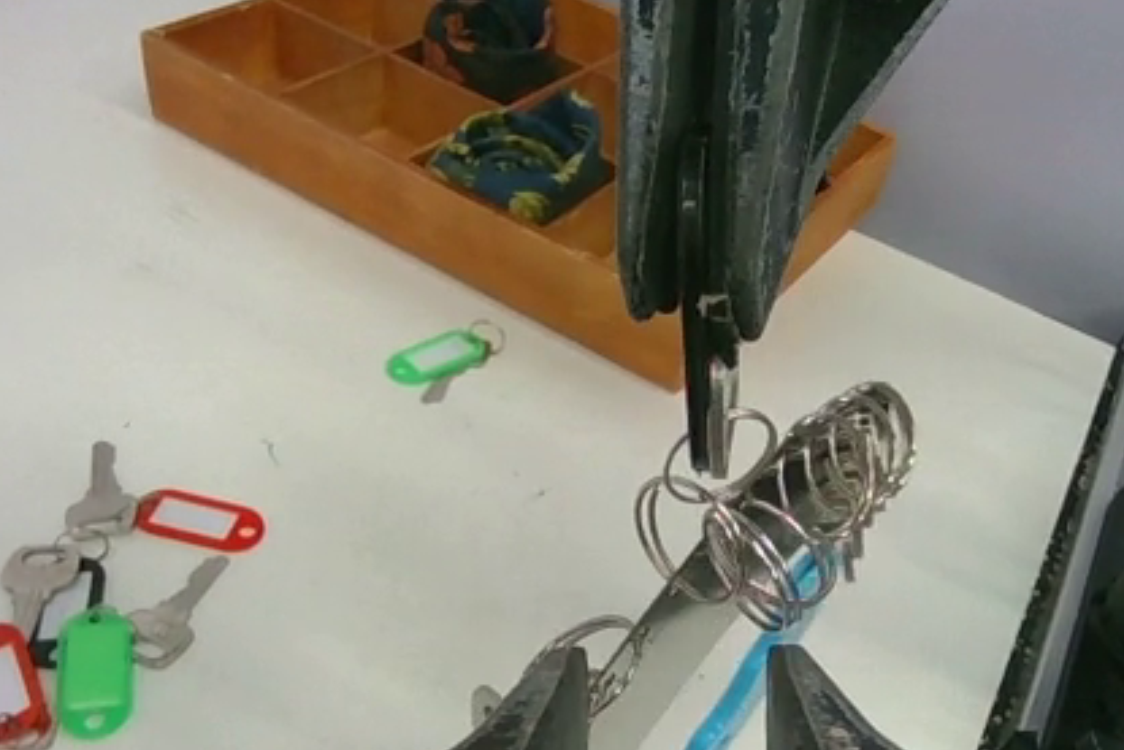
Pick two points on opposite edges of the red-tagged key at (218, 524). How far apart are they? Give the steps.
True size ≈ 4.9 cm
Edges: (138, 505), (265, 535)
Size in the image = √((265 − 138)² + (535 − 505)²) = 130 px
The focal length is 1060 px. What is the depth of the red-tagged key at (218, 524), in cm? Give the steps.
Distance from the camera = focal length × true size / size in the image = 1060 × 4.9 / 130 = 40.0 cm
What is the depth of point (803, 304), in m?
0.596
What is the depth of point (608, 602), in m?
0.420
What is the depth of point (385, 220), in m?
0.541
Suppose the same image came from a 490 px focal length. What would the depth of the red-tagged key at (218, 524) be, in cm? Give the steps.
Distance from the camera = focal length × true size / size in the image = 490 × 4.9 / 130 = 18.5 cm
